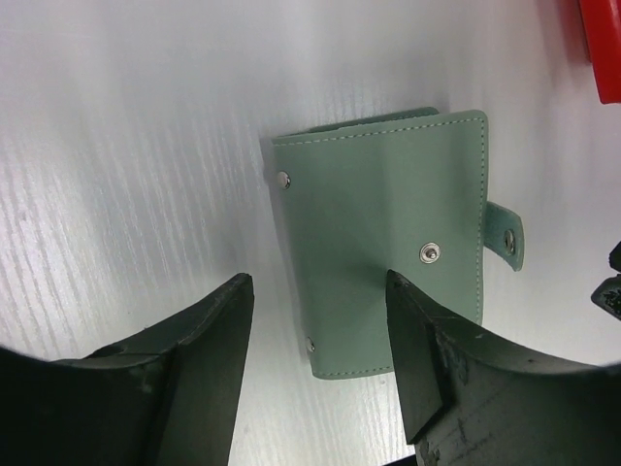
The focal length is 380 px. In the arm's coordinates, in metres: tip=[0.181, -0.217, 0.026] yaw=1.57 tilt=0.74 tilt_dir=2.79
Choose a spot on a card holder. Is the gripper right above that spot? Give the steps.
Card holder: at (384, 193)
Going straight down, the gripper lands at: (314, 278)
Error right in the picture ~ 0.028 m
Error up in the picture ~ 0.034 m
Picture right, in the arm's axes = (cos(yaw), sin(yaw)) = (cos(1.57), sin(1.57)) = (0.001, 1.000)
Picture up, in the arm's axes = (-sin(yaw), cos(yaw)) = (-1.000, 0.001)
Move = error right * picture right + error up * picture up = 0.028 * (0.001, 1.000) + 0.034 * (-1.000, 0.001) = (-0.034, 0.028) m
Target = tip + move = (0.181, -0.217) + (-0.034, 0.028) = (0.147, -0.189) m
Length of the move = sqrt((-0.034)**2 + 0.028**2) = 0.044 m
Lined up (within 0.02 m)? 0.044 >= 0.02, so no
